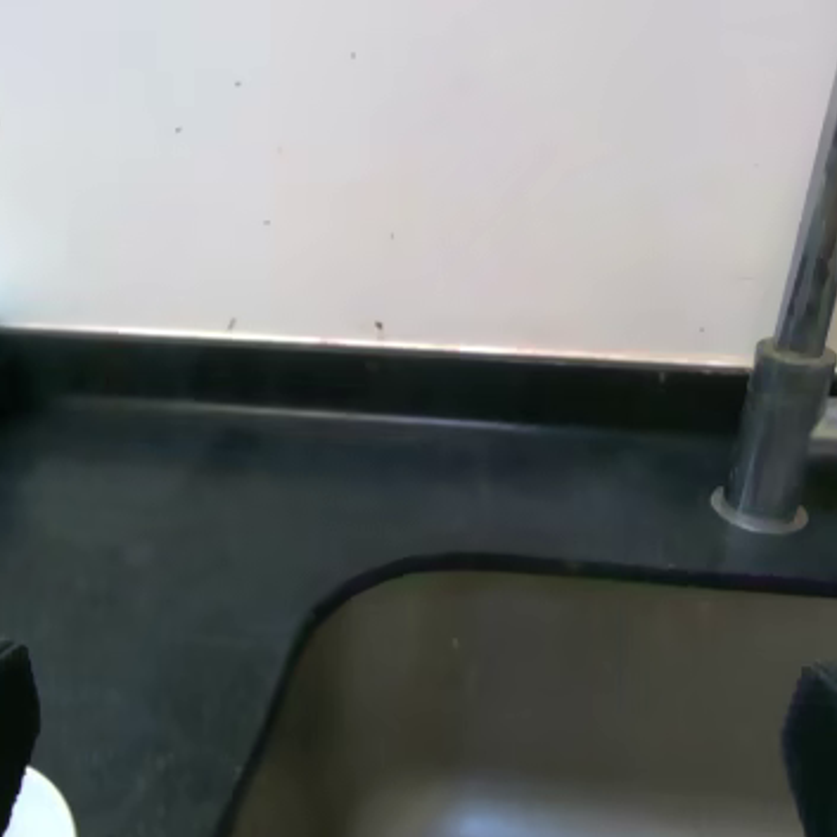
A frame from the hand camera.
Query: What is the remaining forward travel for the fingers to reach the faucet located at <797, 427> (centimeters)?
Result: about 25.7 cm
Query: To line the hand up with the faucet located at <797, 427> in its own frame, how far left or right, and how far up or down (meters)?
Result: 0.177 m right, then 0.102 m down
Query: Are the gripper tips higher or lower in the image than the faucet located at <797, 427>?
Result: lower
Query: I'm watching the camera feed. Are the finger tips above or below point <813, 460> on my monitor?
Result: below
